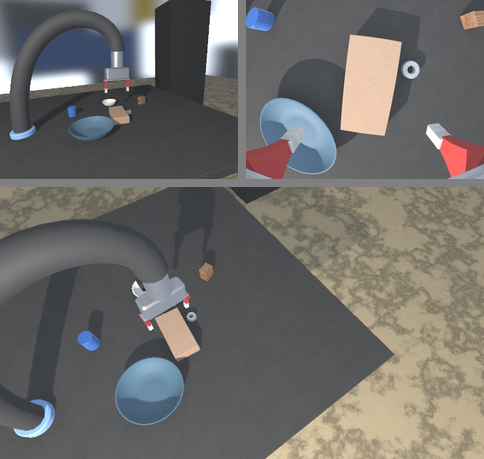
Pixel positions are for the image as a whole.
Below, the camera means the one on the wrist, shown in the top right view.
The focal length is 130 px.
Question: right of the claw: the block at <474, 19>?
Answer: Yes.

Question: From the wrist camera, does the bowl show up left or right of the gripper?
Answer: Left.

Question: Estimate how much forward motion is left before the fingertips draw even with the cylinder. Give it in meters.
Answer: Approximately 0.103 m.

Question: Fingertips to the box at <369, 84>, what's the distance in meters?
Answer: Approximately 0.101 m.

Question: up/down in my cam frame to face the block at <474, 19>
Answer: Up.

Question: How far apart are the jaw tips and the gear in meters?
Answer: Approximately 0.147 m.

Question: Is the cylinder located on the left relative to the gripper in this image?
Answer: Yes.

Question: Vertical misalignment, gripper frame, to the cylinder: how much and which way in meters?
Answer: Up by 0.135 m.

